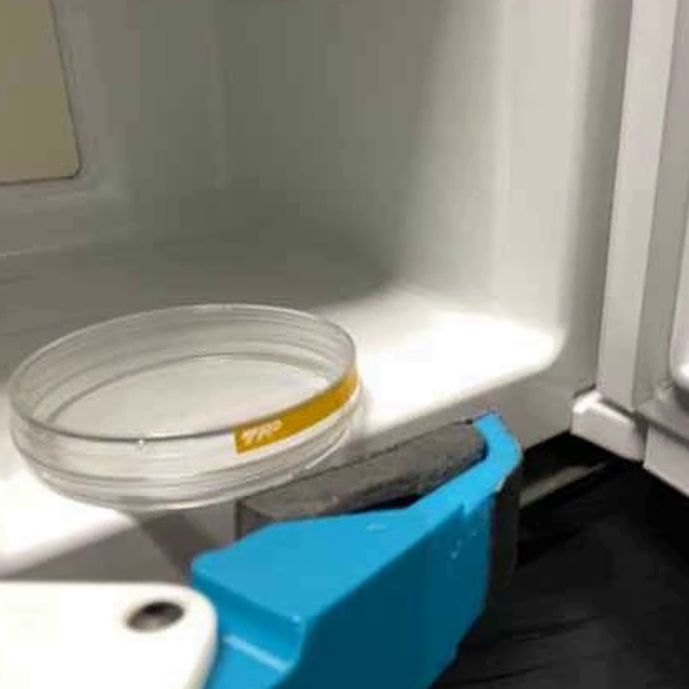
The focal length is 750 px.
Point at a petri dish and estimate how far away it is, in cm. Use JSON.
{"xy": [190, 406], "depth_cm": 22.5}
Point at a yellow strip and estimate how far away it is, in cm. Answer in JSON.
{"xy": [275, 428], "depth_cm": 18.1}
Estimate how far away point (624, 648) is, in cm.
23.1
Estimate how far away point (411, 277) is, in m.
0.33
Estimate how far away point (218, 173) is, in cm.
46.3
